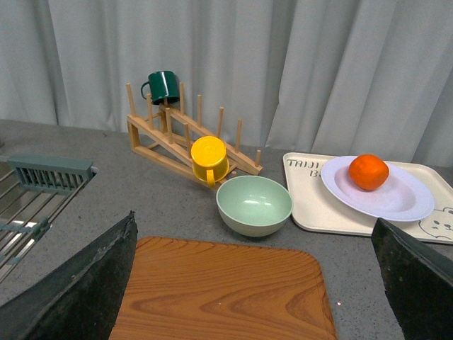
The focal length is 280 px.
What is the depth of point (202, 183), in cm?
62.7
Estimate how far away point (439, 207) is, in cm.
60.2
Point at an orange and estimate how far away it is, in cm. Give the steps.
Location: (369, 171)
Opposite edges: (355, 158), (382, 184)
Size in pixels = √((382 - 355)² + (184 - 158)²) = 37 px
True size ≈ 7.8 cm
Depth = focal length × true size / size in pixels = 280 × 7.8 / 37 = 59.0 cm
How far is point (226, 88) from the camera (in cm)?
70.9
